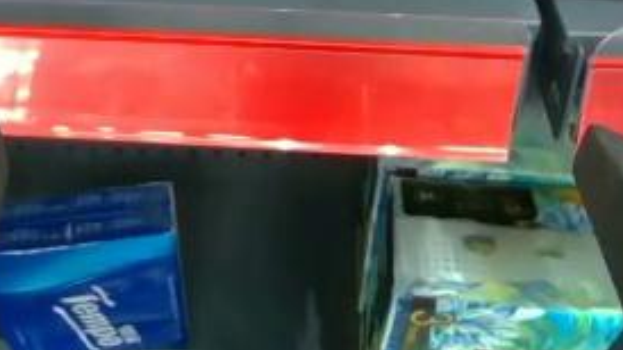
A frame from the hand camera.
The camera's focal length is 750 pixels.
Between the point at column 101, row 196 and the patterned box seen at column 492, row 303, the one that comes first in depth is the patterned box seen at column 492, row 303.
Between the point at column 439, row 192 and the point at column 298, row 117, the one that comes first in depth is the point at column 298, row 117.
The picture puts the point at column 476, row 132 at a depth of 26.8 cm.
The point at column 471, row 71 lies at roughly 26.1 cm from the camera.
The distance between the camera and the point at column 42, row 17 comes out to 25.2 cm.
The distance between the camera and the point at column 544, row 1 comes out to 28.2 cm.
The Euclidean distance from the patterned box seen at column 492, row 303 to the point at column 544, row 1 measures 21.9 cm.
